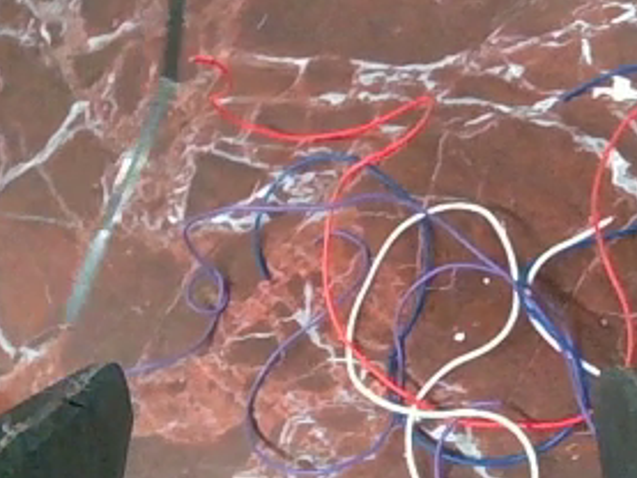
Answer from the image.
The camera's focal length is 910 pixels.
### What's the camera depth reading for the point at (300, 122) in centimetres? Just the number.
42.0

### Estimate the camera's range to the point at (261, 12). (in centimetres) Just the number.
45.8

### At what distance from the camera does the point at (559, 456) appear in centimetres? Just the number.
31.2

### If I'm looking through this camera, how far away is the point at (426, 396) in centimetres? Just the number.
34.1

